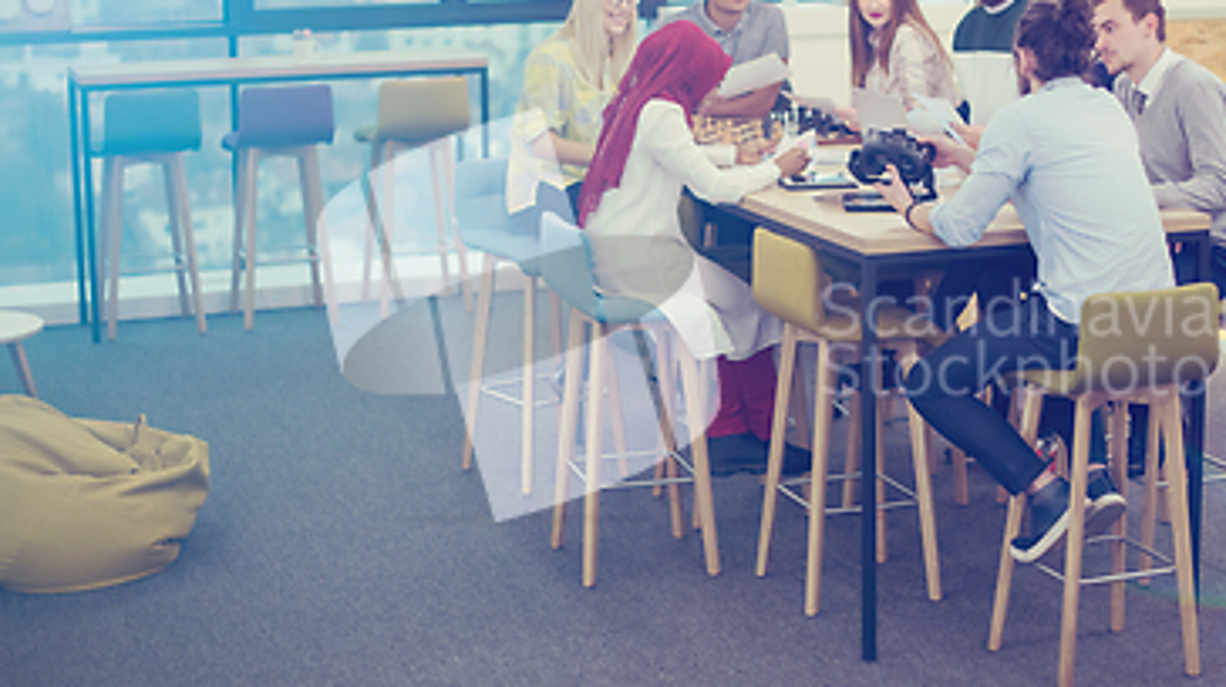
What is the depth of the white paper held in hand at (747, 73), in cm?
459.4
